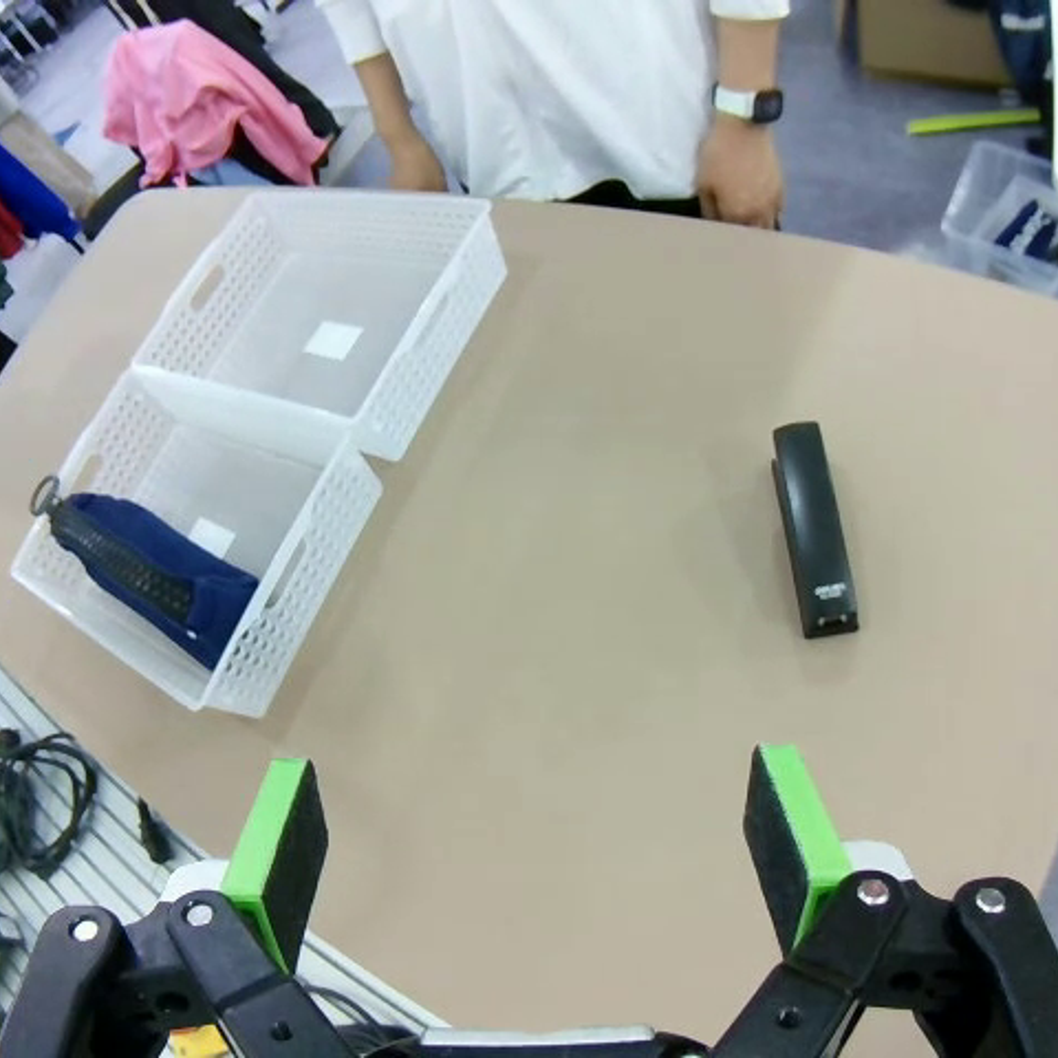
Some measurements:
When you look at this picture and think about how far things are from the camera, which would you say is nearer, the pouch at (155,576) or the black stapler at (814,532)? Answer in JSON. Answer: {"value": "black stapler"}
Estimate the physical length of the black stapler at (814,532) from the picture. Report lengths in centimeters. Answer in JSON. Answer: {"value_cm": 11.9}
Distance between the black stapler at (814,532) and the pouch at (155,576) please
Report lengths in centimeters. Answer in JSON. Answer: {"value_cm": 42.3}
